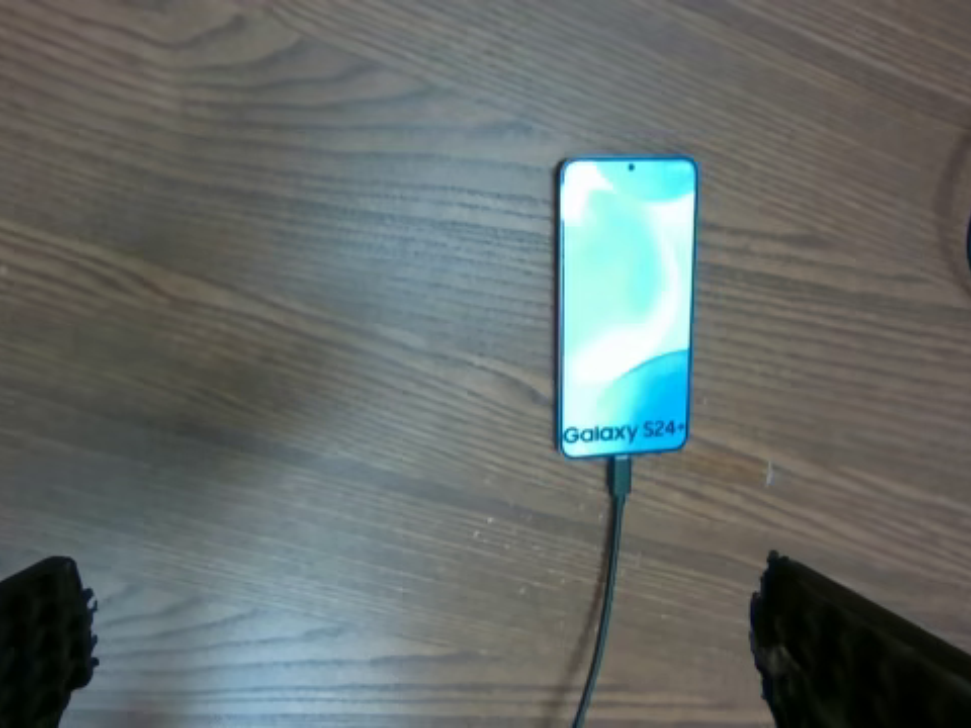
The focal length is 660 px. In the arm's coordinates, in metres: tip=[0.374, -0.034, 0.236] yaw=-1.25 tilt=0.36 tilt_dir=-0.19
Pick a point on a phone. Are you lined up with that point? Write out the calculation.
Phone: pixel (630, 195)
Spot straight below the gripper: (316, 361)
Offset right in the picture ≈ 0.159 m
Offset up in the picture ≈ 0.085 m
Picture right, in the arm's axes = (cos(yaw), sin(yaw)) = (cos(-1.25), sin(-1.25)) = (0.315, -0.949)
Picture up, in the arm's axes = (-sin(yaw), cos(yaw)) = (0.949, 0.315)
Move = offset right * picture right + offset up * picture up = 0.159 * (0.315, -0.949) + 0.085 * (0.949, 0.315) = (0.131, -0.124) m
Goal = tip + move = (0.374, -0.034) + (0.131, -0.124) = (0.505, -0.158) m
Distance to move = sqrt(0.131^2 + (-0.124)^2) = 0.180 m
Lined up (within 0.02 m)? 0.180 >= 0.02, so no
